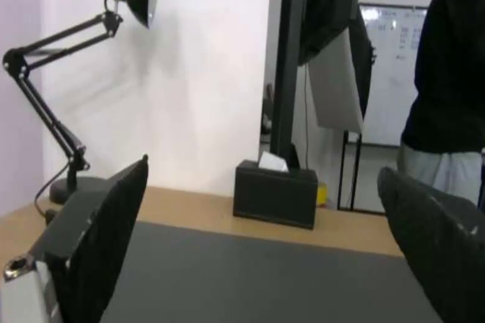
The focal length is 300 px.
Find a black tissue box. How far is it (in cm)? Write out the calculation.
Pixel: (269, 195)
Opposite edges: (234, 187), (316, 200)
Span in pixels = sqrt((316 - 234)^2 + (200 - 187)^2) = 83 px
Physical span: about 18.9 cm
Depth = focal length * physical span / span in pixels = 300 * 18.9 / 83 = 68.3 cm
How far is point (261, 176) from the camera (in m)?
0.69
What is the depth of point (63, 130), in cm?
69.0
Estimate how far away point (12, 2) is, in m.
0.76
